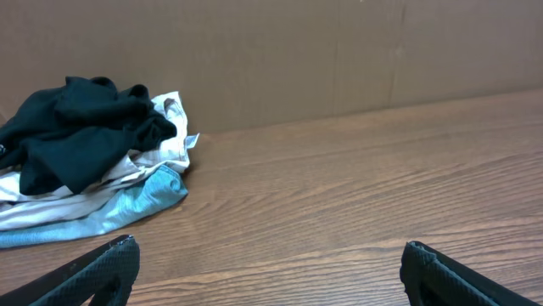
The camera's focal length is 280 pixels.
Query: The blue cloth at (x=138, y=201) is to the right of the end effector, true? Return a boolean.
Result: false
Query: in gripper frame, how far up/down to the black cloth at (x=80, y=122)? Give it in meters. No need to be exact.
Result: down: 0.05
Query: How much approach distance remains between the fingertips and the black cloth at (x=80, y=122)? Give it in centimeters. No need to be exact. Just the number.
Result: 26
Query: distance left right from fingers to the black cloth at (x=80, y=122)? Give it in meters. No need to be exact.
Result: left: 0.24
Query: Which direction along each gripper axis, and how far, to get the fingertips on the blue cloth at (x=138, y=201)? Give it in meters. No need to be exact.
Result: left: 0.18, down: 0.14 and forward: 0.23
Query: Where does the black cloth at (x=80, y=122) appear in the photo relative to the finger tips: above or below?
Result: above
